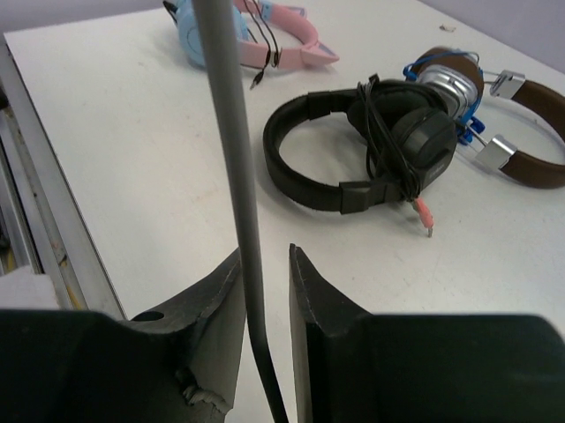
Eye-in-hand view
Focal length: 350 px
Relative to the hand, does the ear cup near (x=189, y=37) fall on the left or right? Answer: For the ear cup near (x=189, y=37), it's left.
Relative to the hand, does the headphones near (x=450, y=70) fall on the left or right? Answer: For the headphones near (x=450, y=70), it's right.
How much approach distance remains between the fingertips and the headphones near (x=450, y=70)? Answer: Looks like 10.6 inches.
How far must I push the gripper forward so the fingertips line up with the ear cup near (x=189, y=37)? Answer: Around 13.9 inches forward.
